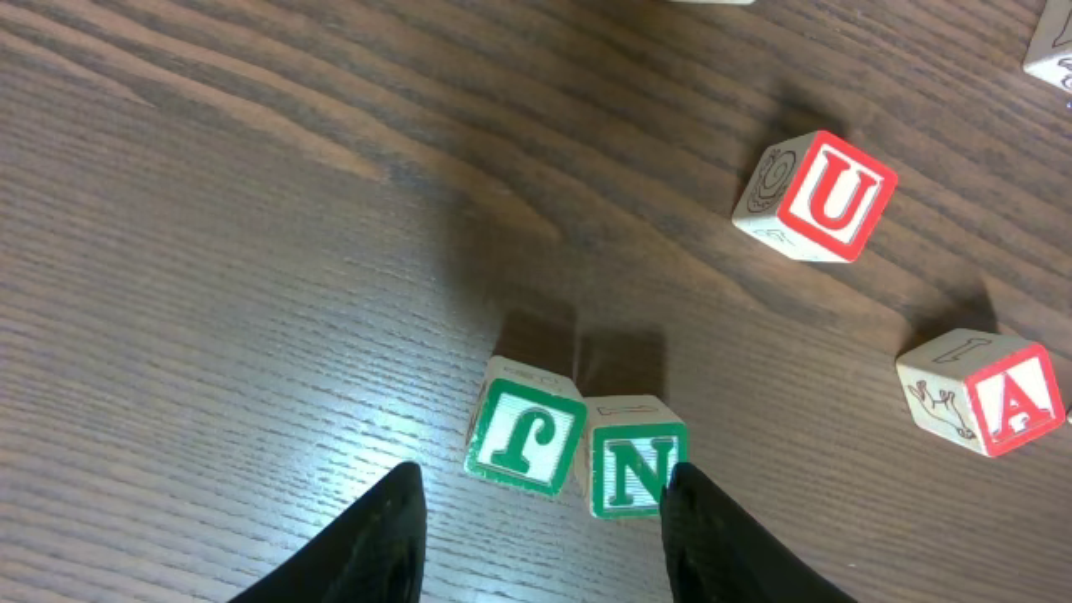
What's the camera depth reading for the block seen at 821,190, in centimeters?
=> ~16.0 centimeters.
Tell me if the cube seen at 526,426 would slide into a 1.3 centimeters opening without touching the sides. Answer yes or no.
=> No.
